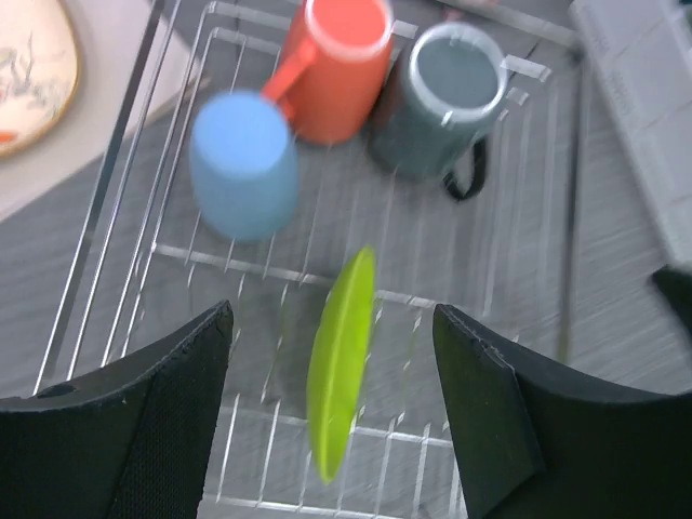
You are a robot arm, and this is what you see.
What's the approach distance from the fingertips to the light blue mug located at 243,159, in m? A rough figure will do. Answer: 0.11 metres
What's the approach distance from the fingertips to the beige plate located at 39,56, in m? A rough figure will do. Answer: 0.26 metres
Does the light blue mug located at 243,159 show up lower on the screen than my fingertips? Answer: no
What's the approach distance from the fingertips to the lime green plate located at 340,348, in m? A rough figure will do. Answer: 0.03 metres
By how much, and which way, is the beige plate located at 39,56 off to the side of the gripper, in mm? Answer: 241 millimetres to the left
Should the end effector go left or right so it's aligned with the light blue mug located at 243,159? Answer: left
